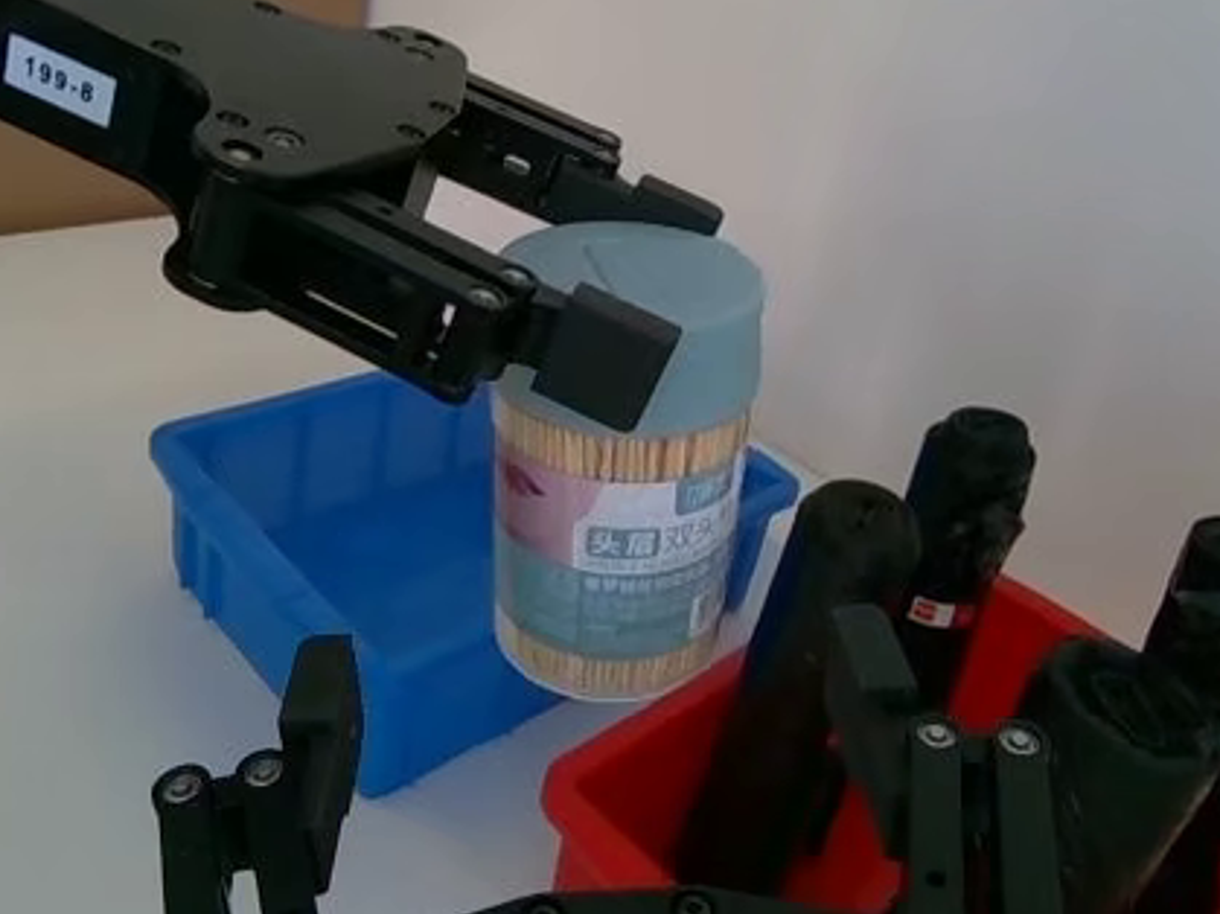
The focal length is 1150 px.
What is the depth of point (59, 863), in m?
0.378
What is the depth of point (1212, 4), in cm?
47.2
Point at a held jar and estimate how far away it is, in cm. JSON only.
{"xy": [624, 475], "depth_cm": 19.4}
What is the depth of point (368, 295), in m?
0.175
